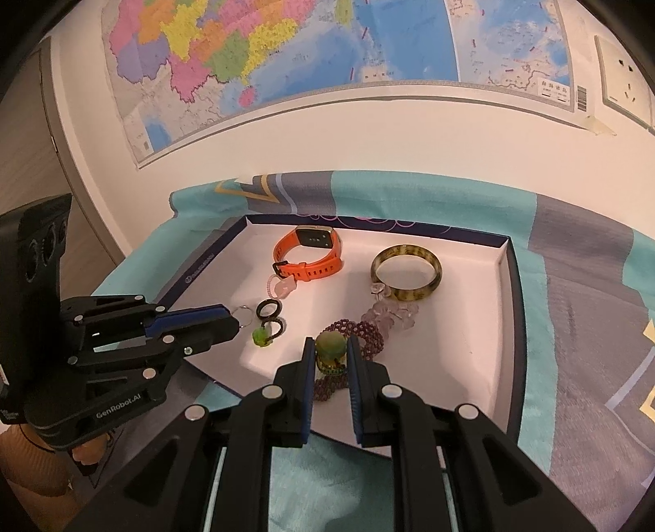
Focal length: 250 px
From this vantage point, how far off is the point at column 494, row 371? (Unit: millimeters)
It's roughly 134 millimeters from the lens.
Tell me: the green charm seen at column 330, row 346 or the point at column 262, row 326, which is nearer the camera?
The green charm seen at column 330, row 346 is the nearer one.
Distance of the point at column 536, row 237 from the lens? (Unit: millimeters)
213 millimeters, roughly.
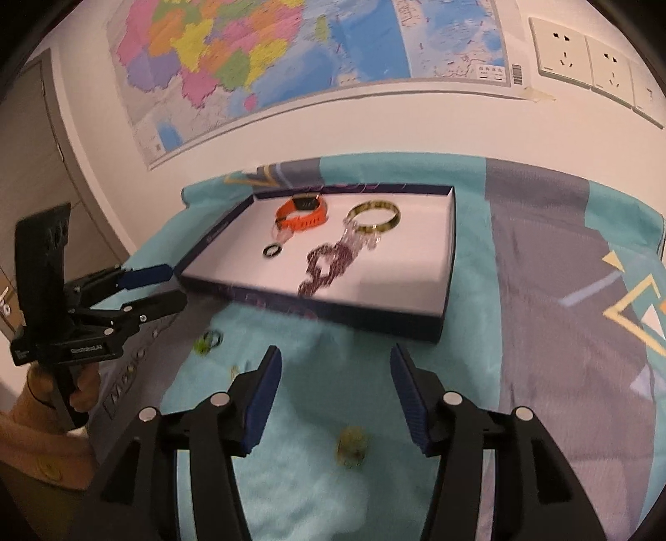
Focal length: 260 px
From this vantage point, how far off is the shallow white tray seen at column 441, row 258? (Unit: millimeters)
It's roughly 221 millimeters from the lens.
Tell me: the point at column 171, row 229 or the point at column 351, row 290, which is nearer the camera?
The point at column 351, row 290 is the nearer one.
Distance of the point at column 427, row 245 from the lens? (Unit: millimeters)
237 millimeters, roughly.
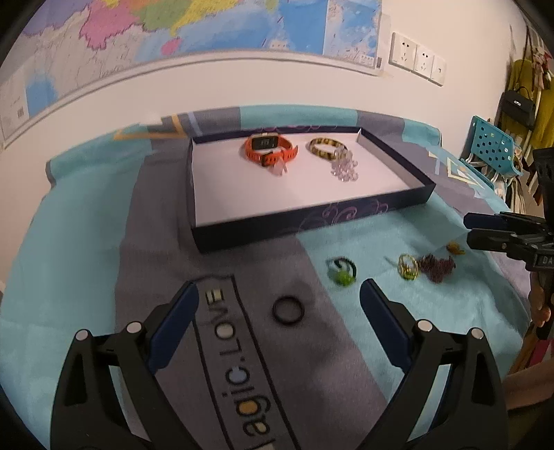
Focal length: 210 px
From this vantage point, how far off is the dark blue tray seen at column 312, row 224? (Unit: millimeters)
It's roughly 191 millimeters from the lens.
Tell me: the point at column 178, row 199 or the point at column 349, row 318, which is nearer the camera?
The point at column 349, row 318 is the nearer one.
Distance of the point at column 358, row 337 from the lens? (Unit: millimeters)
127 millimeters, roughly.
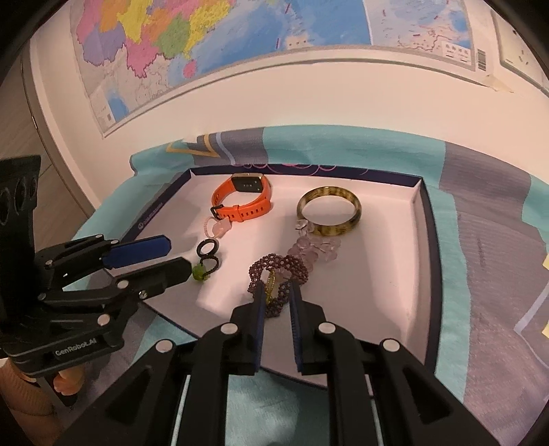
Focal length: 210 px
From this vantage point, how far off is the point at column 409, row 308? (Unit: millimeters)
It's roughly 121 millimeters from the lens.
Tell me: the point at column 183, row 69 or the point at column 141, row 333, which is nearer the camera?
The point at column 141, row 333 is the nearer one.
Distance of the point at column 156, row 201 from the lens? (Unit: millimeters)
241 millimeters, roughly.
